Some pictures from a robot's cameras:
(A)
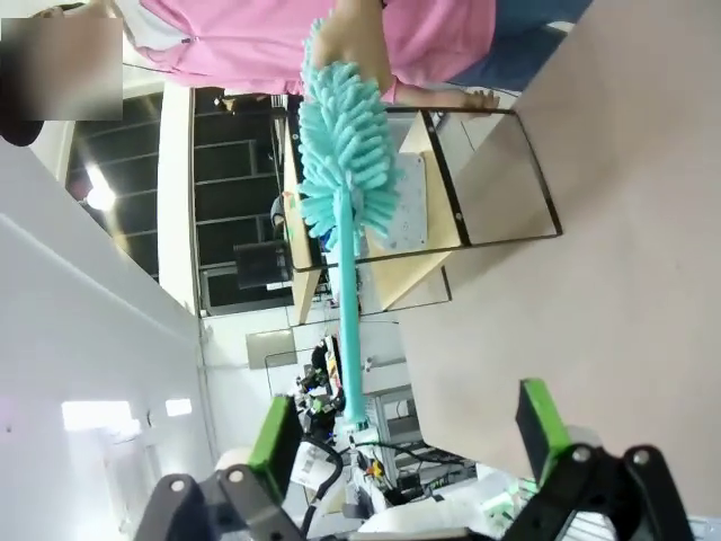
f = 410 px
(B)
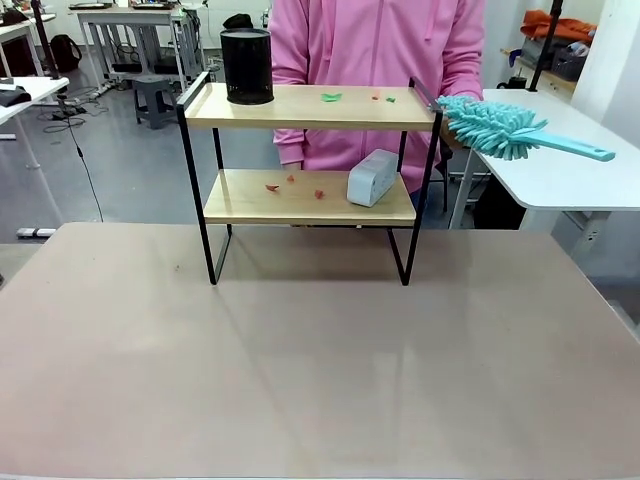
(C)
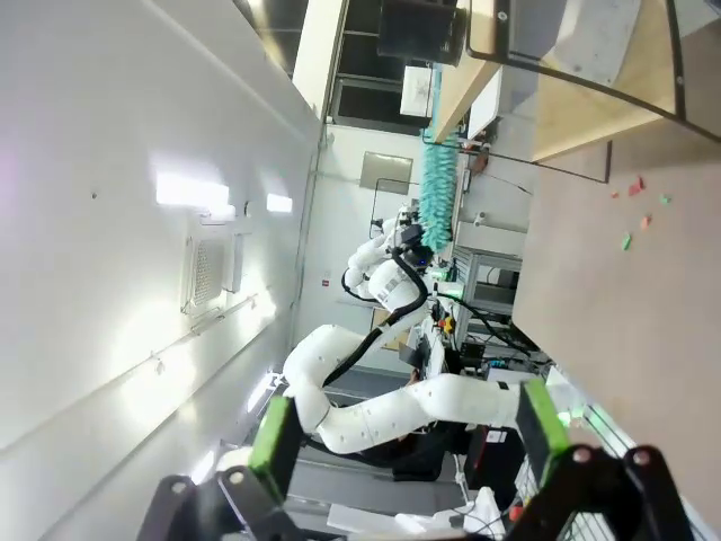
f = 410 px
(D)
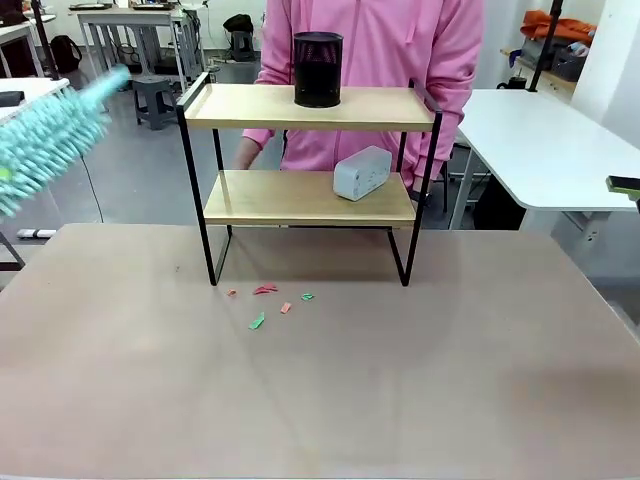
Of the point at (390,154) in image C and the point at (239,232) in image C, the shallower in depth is the point at (239,232) in image C.
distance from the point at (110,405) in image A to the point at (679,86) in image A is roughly 361 centimetres
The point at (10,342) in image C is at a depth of 136 centimetres.
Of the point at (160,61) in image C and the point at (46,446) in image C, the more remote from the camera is the point at (160,61) in image C.
